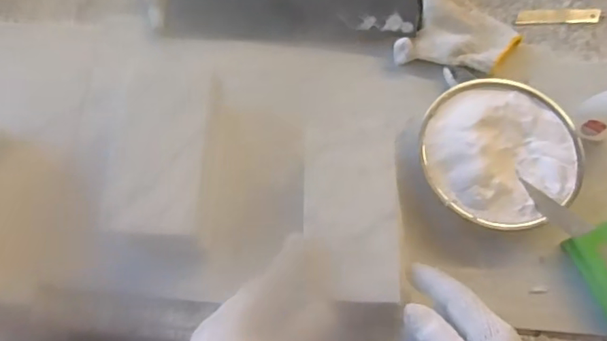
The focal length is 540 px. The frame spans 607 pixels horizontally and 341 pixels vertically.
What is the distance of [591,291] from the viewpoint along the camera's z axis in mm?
484

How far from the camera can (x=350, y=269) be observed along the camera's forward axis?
16.54 inches

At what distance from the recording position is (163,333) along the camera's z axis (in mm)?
502

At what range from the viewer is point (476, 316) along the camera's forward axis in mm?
393

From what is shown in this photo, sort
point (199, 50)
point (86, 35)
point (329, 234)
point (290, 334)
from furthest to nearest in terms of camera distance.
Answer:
point (86, 35) → point (199, 50) → point (329, 234) → point (290, 334)

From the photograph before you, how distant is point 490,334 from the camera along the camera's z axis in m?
0.384

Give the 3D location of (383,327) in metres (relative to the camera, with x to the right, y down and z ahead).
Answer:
(0.061, 0.120, 0.411)

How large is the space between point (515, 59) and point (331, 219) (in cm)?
30.8

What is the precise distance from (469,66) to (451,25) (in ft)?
0.171

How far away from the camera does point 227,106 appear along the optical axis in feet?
1.691

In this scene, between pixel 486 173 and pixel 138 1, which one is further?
pixel 138 1

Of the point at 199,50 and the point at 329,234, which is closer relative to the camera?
the point at 329,234

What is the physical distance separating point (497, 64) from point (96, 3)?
458 mm

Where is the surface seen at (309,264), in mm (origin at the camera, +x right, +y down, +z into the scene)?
(4, 73, 416)

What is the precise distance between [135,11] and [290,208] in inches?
11.64

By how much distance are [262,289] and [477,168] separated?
0.236 m

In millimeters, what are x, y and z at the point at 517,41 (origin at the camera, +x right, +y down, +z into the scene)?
(229, -138, 577)

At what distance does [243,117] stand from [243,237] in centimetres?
11.5

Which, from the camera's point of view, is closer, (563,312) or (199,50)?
(563,312)

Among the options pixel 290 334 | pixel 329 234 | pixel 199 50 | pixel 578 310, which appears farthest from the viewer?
pixel 199 50

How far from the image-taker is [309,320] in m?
0.395

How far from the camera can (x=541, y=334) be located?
49.3 cm

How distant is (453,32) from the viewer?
573 millimetres
